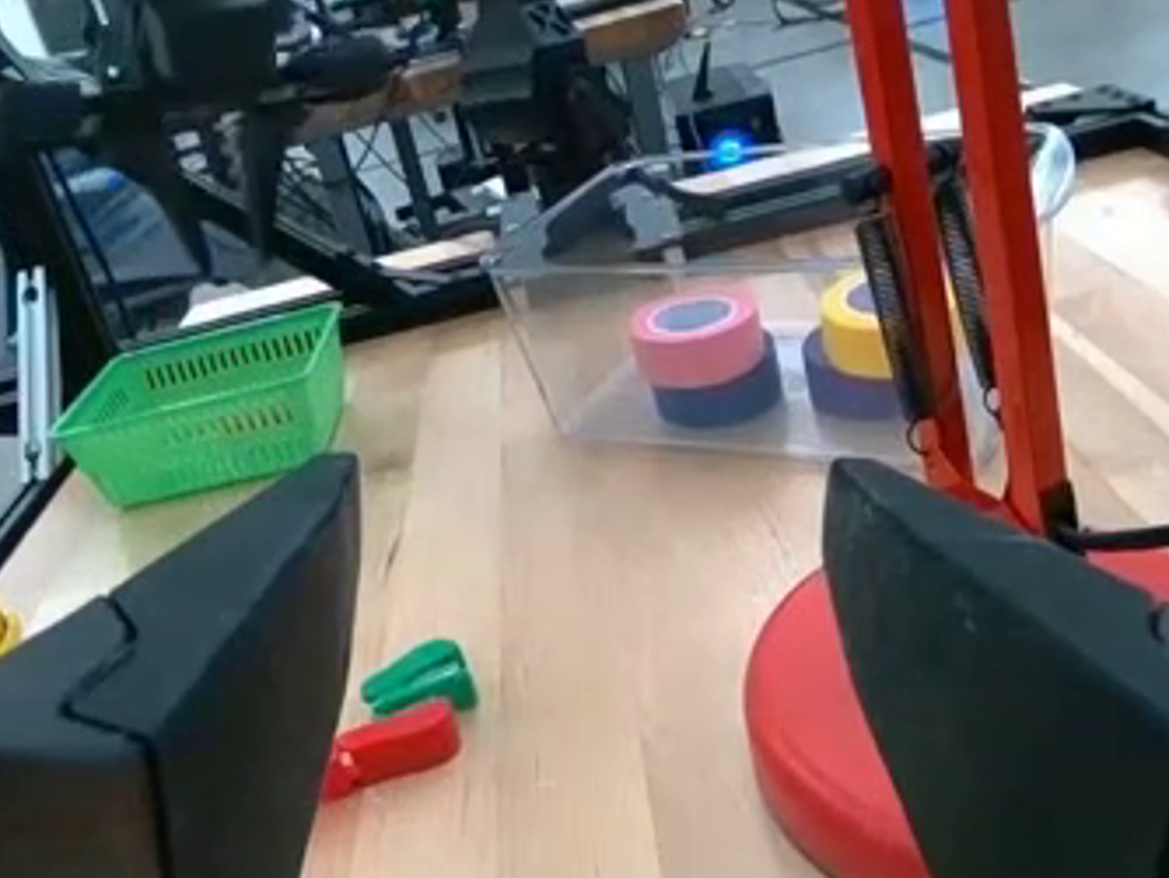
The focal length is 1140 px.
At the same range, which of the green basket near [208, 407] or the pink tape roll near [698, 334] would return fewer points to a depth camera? The pink tape roll.
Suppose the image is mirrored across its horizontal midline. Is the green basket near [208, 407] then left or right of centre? Left.
